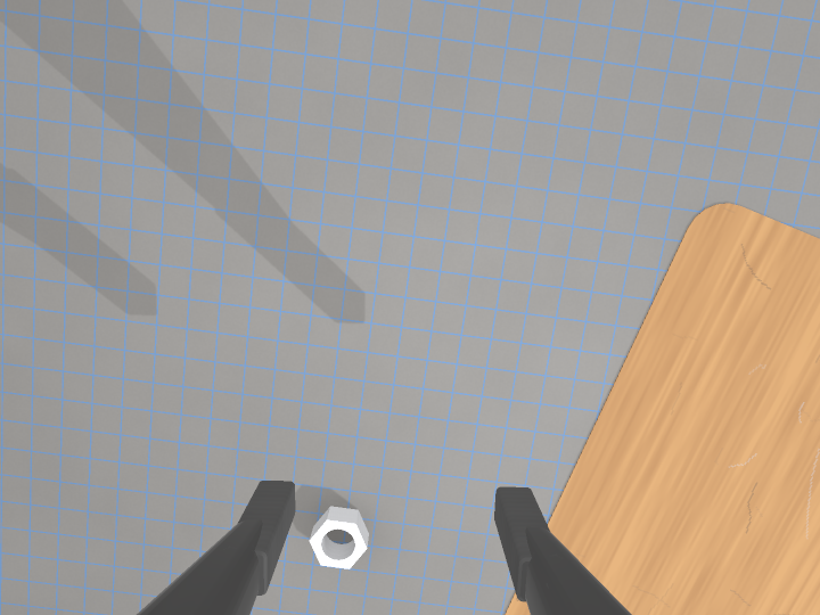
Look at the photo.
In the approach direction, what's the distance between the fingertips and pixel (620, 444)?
Roughly 41mm ahead of the tips.

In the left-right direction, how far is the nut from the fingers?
Probably 20mm to the left.

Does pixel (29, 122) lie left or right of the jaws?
left

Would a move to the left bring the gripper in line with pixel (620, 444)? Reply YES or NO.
NO

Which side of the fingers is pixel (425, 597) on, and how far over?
9mm to the right to line up with pixel (425, 597).

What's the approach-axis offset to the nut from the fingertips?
Close to 39mm.

